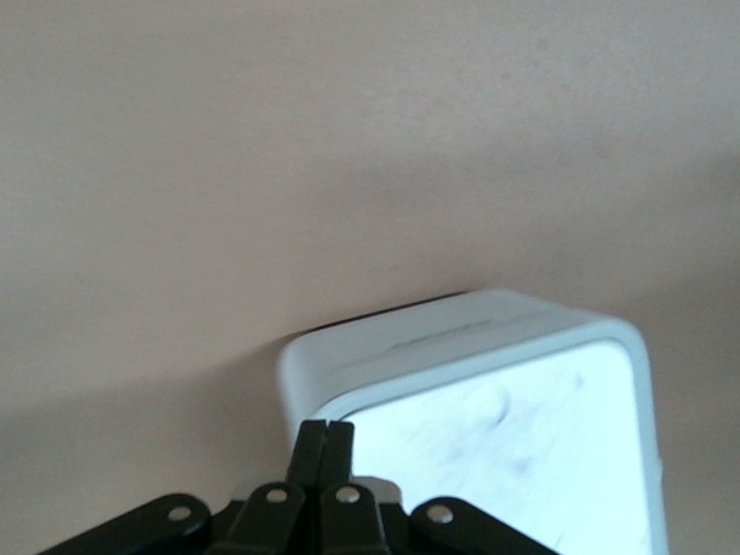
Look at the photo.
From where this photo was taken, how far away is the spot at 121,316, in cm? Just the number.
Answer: 28.9
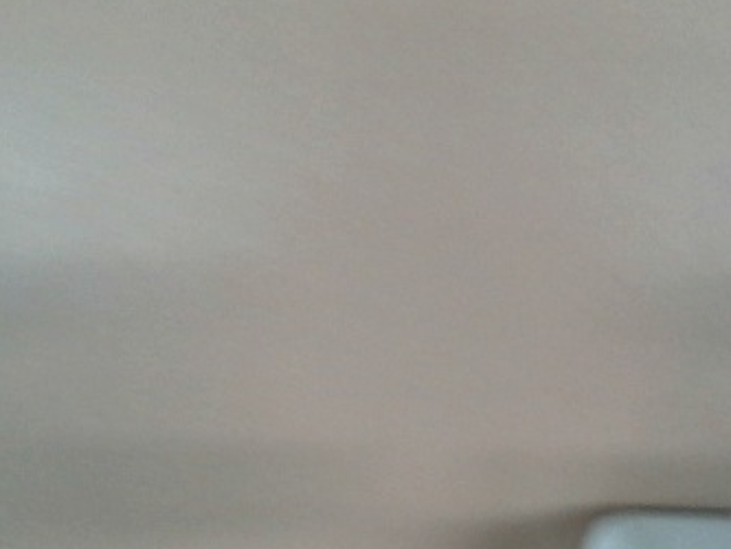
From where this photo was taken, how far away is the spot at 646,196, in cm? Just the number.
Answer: 31.3
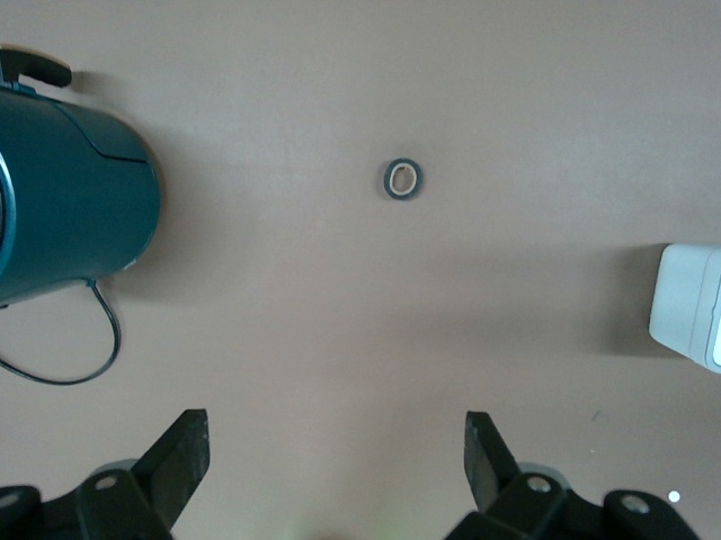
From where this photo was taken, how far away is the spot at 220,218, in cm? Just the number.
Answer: 60.5
